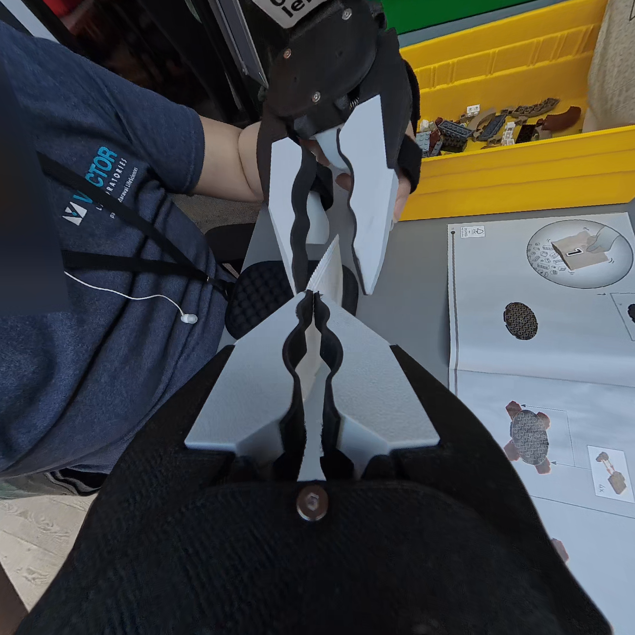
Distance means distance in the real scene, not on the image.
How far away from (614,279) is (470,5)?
44.6 cm

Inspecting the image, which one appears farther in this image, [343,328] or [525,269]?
[525,269]

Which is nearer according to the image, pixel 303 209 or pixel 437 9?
pixel 303 209

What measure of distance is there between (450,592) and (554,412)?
0.28 metres

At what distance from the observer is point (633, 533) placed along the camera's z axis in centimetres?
20.0

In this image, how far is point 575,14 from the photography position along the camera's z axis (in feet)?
0.98

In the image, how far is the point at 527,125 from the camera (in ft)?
1.16

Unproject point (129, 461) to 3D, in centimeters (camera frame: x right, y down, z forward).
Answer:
(-4.3, 3.3, 6.1)

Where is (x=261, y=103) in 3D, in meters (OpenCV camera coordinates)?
(-0.133, -0.510, 0.635)

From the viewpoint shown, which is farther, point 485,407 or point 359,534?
point 485,407

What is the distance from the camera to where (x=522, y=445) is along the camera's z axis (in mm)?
239

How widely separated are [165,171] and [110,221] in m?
0.11

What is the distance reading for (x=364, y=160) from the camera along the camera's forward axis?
14.2 centimetres

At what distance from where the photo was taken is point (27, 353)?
22.5cm

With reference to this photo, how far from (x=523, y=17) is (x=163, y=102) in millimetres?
435

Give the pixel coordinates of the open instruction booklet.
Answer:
(536, 343)

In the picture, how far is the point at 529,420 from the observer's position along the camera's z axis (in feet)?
0.80

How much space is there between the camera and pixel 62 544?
1106 mm
